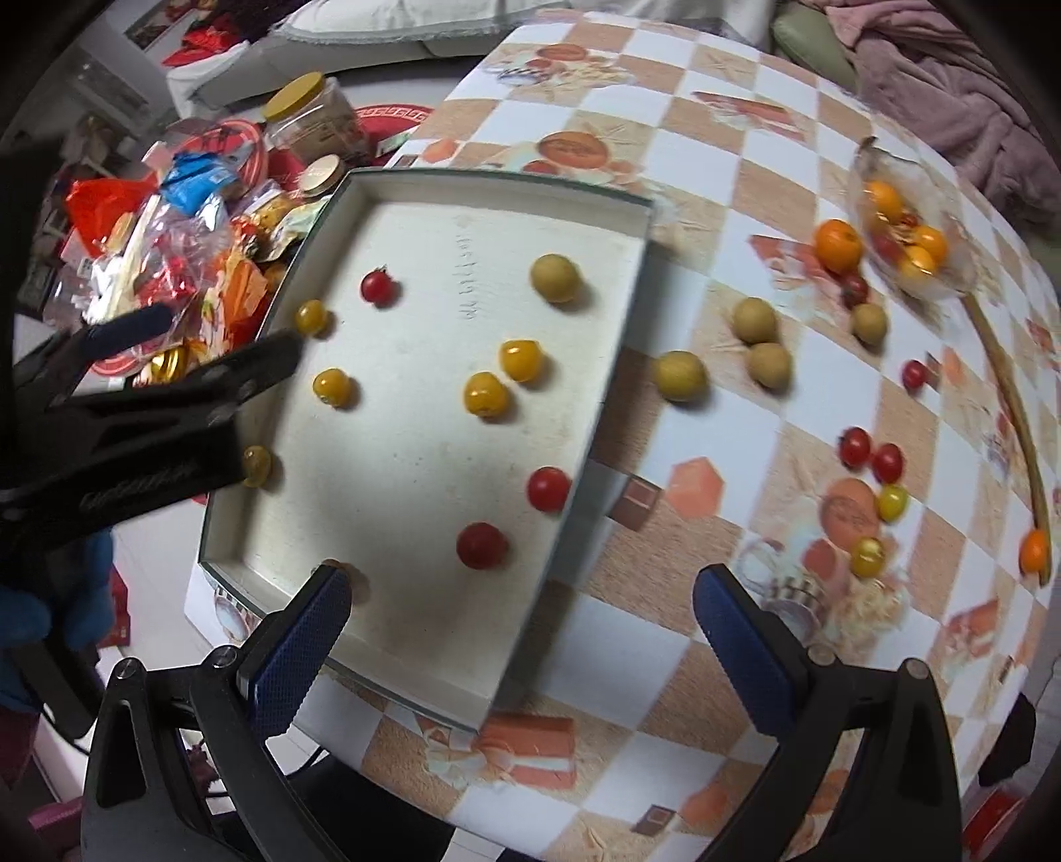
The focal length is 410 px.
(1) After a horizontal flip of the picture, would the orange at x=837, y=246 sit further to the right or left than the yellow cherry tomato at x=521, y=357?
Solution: left
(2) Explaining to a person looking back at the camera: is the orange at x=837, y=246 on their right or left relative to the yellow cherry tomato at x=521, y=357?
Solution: left
